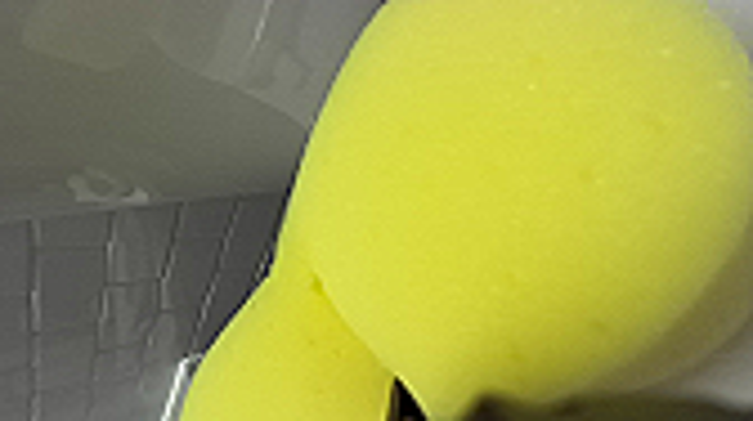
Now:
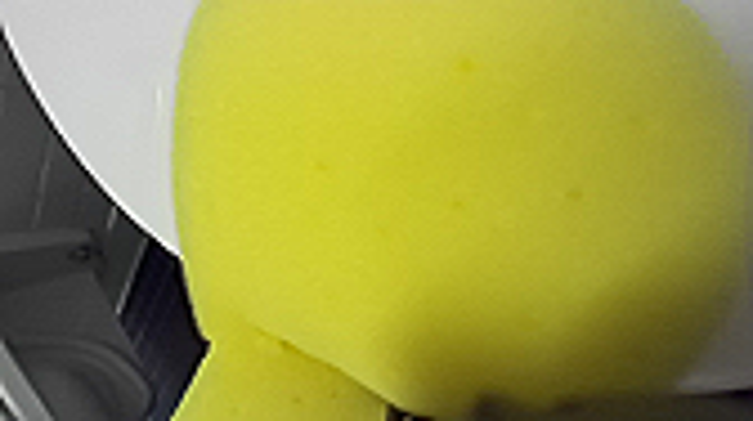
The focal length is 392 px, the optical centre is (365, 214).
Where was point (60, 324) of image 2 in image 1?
out of view
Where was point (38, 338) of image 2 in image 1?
out of view
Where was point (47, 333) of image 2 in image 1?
out of view
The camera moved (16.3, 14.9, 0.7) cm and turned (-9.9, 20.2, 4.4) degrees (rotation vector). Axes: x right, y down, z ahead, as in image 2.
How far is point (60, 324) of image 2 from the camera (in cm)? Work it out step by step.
In image 1: out of view, so can't triangulate
Estimated depth ≈ 79.7 cm
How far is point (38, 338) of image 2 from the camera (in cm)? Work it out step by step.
In image 1: out of view, so can't triangulate
Estimated depth ≈ 76.0 cm
